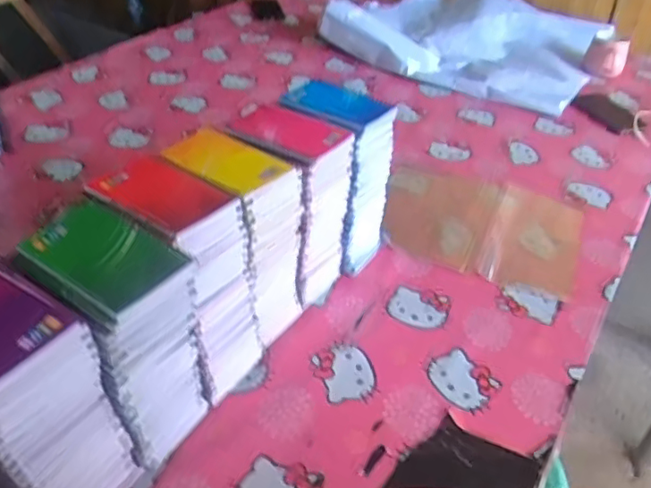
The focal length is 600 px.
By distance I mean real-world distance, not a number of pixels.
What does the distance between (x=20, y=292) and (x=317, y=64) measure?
43.94 inches

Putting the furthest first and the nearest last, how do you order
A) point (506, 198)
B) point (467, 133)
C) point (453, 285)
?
point (467, 133), point (506, 198), point (453, 285)

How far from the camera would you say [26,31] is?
2.535 m

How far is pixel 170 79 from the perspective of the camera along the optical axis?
1350 mm

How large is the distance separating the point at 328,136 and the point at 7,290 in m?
0.377

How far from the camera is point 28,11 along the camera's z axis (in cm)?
242.5

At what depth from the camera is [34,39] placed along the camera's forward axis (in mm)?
2574

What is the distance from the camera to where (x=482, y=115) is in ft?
4.456

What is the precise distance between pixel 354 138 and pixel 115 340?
1.231 ft

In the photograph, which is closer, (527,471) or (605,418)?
(527,471)

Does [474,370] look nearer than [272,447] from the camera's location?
No

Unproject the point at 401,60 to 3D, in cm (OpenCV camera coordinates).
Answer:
(17.9, -43.1, 141.7)

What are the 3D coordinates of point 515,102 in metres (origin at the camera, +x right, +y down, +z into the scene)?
(0.445, -0.332, 1.415)

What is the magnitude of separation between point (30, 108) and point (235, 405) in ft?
2.789

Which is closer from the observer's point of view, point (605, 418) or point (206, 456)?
point (206, 456)

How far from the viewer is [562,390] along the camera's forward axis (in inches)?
28.91

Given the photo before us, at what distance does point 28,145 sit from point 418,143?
0.741m

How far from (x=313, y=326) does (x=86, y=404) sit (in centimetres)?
35.5

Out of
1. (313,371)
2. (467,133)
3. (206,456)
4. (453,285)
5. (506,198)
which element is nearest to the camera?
(206,456)

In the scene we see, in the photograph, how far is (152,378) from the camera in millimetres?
539

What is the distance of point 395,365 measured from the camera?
73.8 cm

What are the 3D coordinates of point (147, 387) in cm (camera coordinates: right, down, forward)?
(-15.8, 12.8, 53.7)

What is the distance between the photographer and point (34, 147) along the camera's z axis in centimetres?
112.0
